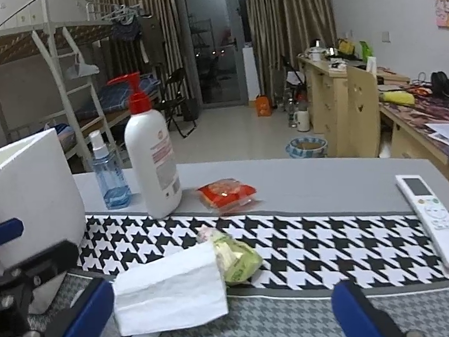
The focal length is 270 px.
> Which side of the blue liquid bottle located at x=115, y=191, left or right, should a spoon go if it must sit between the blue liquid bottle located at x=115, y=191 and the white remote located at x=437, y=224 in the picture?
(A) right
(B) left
(A) right
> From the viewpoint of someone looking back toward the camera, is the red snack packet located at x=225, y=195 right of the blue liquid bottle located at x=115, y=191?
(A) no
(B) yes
(A) no
